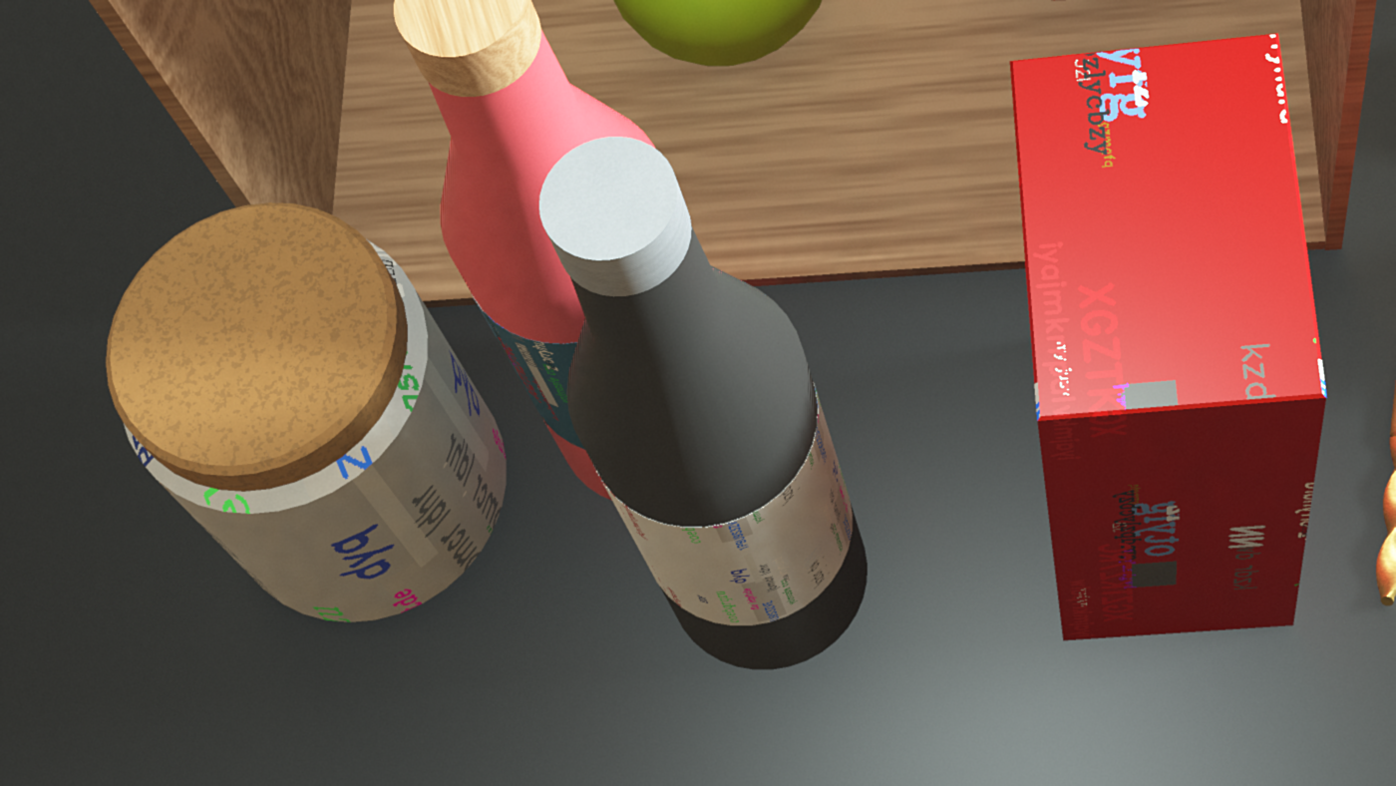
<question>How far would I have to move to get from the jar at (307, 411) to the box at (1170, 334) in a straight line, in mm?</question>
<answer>228 mm.</answer>
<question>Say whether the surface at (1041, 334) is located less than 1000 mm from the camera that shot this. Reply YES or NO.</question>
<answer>YES.</answer>
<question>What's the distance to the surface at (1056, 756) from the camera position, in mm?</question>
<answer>684 mm.</answer>
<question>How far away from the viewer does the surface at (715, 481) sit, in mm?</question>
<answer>584 mm.</answer>
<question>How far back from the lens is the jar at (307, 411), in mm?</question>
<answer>640 mm.</answer>
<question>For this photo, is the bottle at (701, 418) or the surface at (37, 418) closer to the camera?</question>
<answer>The bottle at (701, 418).</answer>
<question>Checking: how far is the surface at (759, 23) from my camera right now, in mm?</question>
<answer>749 mm.</answer>
